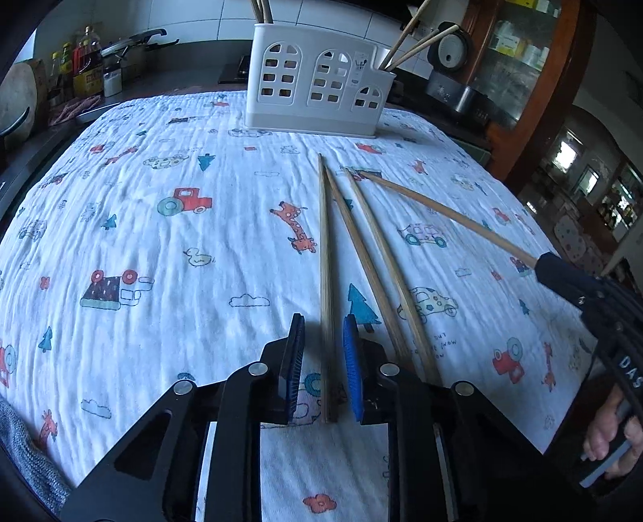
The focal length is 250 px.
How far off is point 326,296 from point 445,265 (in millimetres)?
107

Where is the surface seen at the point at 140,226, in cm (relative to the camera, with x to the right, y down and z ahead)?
(-13.4, -2.4, 14.3)

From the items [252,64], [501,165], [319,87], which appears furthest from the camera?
[501,165]

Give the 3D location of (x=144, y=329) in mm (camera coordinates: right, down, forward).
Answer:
(-96, 38, 103)

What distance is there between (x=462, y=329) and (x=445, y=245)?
0.082 metres

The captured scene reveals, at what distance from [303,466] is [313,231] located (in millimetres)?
147

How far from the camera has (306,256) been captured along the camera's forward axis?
160 millimetres

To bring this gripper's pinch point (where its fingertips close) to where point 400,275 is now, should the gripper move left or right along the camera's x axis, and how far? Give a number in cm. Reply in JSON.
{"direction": "right", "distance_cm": 5.2}

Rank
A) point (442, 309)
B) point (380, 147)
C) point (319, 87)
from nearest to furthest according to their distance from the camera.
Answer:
point (442, 309)
point (319, 87)
point (380, 147)

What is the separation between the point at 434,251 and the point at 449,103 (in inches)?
39.43

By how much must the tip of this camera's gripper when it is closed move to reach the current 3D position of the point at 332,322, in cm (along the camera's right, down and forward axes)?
(0.5, 0.0, 0.3)

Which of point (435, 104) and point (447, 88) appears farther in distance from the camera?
point (435, 104)

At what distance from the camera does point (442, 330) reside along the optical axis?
0.144 m

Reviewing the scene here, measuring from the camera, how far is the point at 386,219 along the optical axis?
0.204m

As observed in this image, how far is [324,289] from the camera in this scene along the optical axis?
14.5 cm

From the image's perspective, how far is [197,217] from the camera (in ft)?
0.525

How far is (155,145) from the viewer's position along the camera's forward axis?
0.217 metres

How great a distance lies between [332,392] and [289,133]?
289 mm

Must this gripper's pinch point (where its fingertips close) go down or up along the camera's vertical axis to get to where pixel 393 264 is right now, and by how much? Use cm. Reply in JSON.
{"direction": "up", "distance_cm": 3.1}

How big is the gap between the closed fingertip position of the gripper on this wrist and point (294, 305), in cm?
2.0

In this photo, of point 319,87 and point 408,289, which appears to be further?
point 319,87

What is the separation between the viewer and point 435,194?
25.8 cm

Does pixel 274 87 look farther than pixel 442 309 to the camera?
Yes

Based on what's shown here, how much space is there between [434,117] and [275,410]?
0.997 m

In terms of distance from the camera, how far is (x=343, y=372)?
0.383ft

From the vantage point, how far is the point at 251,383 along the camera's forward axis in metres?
0.068

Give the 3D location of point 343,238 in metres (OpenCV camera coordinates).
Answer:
(0.013, -0.015, 0.177)
